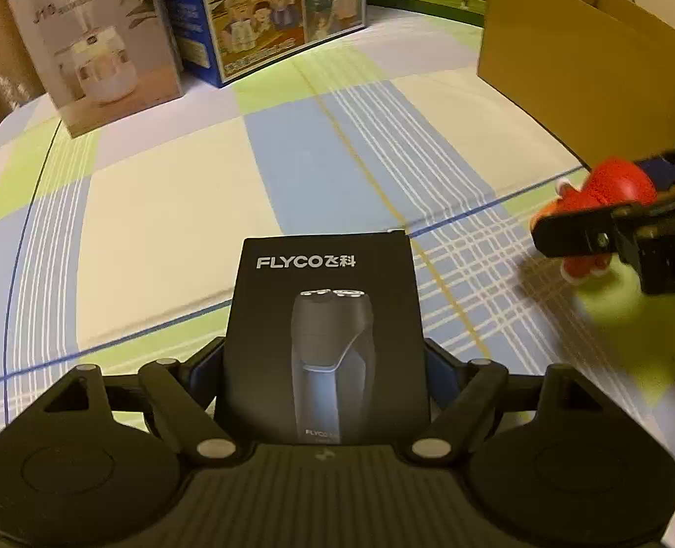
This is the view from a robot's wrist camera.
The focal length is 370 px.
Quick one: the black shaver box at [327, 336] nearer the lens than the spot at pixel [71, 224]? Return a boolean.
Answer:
true
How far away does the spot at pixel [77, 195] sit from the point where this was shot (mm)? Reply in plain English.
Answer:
The depth of the spot at pixel [77, 195] is 252 millimeters.
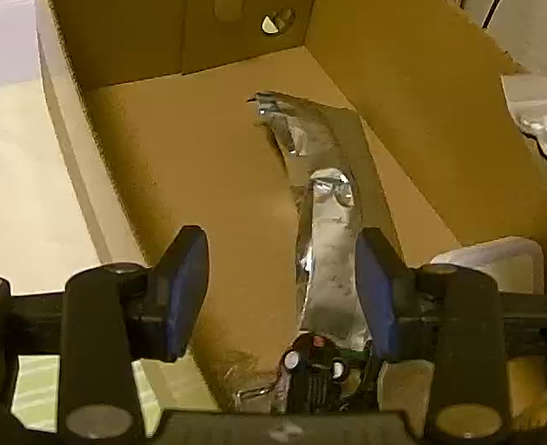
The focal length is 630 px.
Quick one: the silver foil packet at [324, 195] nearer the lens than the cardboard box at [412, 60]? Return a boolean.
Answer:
true
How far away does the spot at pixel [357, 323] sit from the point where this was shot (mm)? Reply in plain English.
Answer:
The depth of the spot at pixel [357, 323] is 294 millimeters.
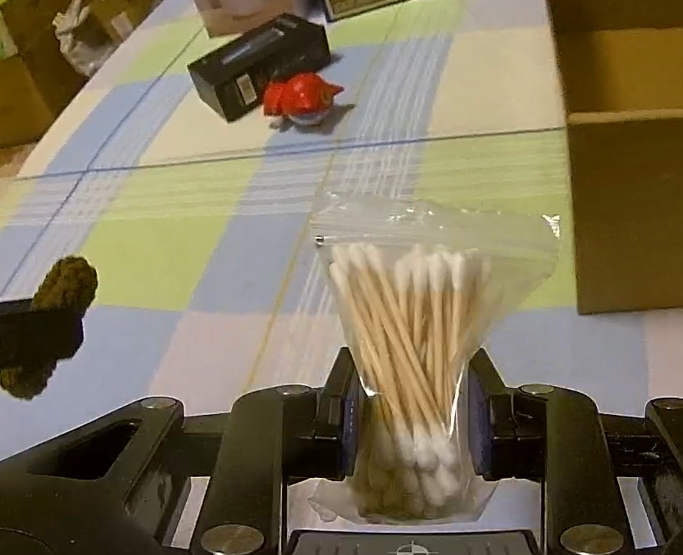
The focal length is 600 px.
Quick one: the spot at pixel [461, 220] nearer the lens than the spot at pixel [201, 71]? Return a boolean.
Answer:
true
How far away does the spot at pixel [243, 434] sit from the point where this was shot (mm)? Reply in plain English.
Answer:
The depth of the spot at pixel [243, 434] is 85 millimeters.
